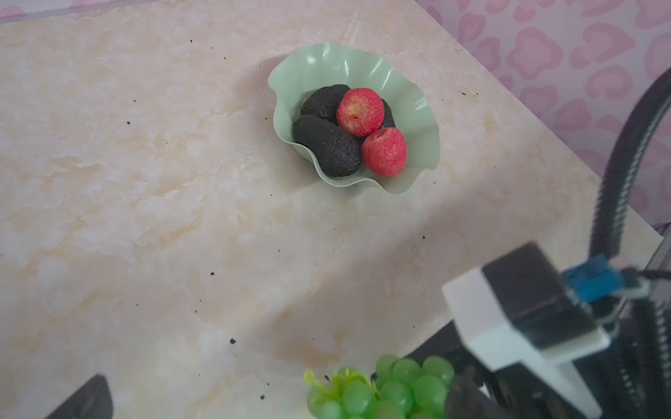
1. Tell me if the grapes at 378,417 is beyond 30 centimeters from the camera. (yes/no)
No
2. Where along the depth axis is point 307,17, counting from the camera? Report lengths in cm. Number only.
60.1
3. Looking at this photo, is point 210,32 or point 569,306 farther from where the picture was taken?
point 210,32
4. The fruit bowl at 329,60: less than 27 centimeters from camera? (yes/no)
No
